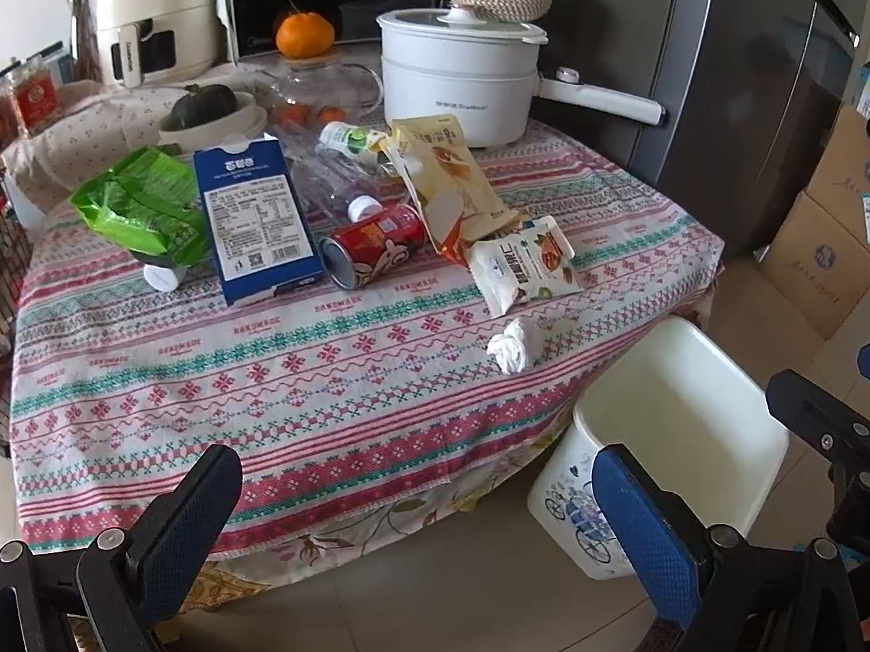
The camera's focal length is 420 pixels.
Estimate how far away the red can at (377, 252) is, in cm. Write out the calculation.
Real size ≈ 4.8 cm
Opposite edges: (360, 220), (387, 270)
Size in pixels = sqrt((387 - 360)^2 + (270 - 220)^2) = 57 px
Depth = focal length * real size / size in pixels = 420 * 4.8 / 57 = 35.4 cm
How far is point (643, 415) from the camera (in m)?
0.51
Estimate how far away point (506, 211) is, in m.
0.43
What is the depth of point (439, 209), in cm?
34.7
